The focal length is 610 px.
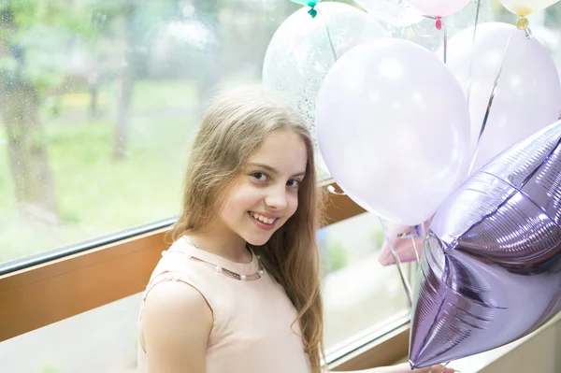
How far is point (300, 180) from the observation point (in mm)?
1192

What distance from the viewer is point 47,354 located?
1.43 metres

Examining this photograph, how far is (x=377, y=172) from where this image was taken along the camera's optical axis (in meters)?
1.15

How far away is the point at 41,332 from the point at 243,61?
0.89 meters

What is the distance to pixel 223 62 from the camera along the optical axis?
1.69m

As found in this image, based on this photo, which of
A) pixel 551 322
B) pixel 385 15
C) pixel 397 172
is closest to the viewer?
pixel 397 172

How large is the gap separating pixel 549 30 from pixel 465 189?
2.08 meters

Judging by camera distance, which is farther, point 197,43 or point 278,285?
point 197,43

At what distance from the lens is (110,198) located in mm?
1478

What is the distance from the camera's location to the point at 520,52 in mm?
1327

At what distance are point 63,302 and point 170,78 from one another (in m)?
0.62

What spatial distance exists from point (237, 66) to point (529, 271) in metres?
1.05

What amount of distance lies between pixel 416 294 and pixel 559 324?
4.70ft

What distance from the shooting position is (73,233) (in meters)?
1.40

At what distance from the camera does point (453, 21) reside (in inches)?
68.5

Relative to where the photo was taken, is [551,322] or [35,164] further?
[551,322]

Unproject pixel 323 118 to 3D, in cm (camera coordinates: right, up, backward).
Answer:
(9, 13, -121)

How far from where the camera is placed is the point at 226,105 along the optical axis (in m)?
1.18

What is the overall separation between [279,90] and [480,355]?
3.90ft

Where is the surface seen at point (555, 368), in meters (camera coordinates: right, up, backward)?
(1.04, -0.69, -2.32)

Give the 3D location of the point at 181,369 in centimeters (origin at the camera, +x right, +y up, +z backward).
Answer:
(-17, -31, -104)

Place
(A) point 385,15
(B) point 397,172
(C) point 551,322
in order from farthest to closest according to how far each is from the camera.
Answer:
1. (C) point 551,322
2. (A) point 385,15
3. (B) point 397,172
